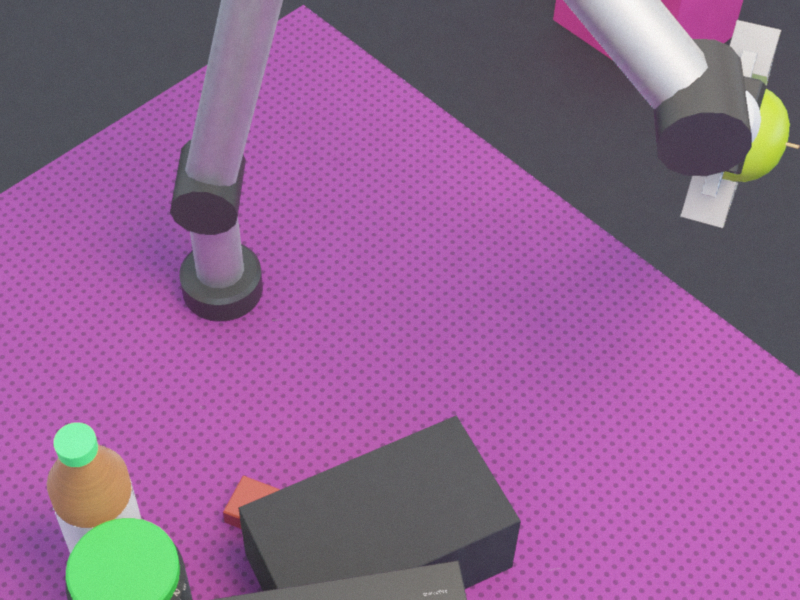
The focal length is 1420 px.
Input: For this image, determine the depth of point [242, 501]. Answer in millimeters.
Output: about 1203 mm
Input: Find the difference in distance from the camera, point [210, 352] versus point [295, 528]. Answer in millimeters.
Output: about 201 mm
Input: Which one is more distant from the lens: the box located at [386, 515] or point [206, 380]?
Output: point [206, 380]
